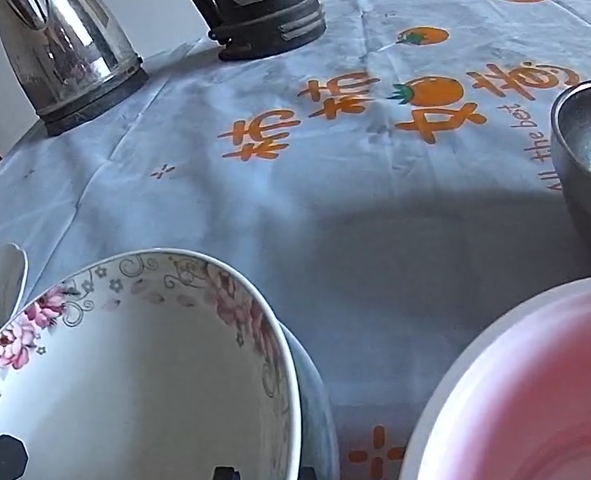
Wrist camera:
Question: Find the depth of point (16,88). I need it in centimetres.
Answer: 196 cm

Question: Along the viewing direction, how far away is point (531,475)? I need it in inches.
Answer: 5 in

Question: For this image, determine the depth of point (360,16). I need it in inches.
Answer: 22 in

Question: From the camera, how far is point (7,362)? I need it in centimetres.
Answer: 18 cm

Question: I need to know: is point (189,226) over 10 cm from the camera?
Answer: Yes

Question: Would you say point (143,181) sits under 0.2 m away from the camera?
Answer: No

